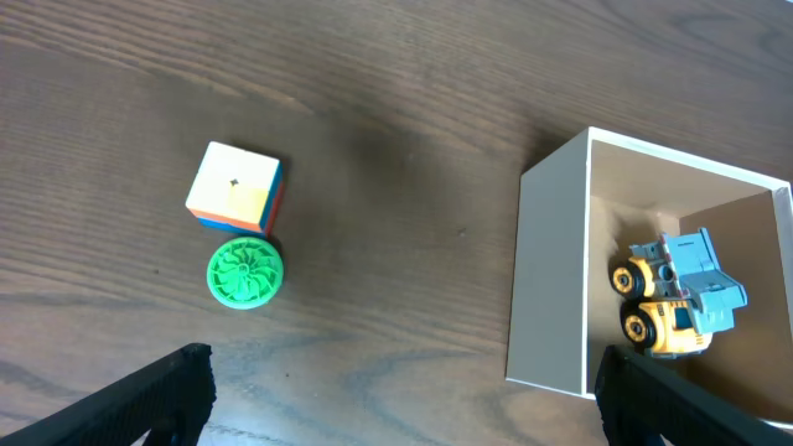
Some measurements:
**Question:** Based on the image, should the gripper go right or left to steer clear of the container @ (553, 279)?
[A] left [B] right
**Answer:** A

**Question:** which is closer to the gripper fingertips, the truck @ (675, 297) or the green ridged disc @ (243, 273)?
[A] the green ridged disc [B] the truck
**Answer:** A

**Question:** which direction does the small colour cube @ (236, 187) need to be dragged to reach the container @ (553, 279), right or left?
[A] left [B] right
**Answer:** B

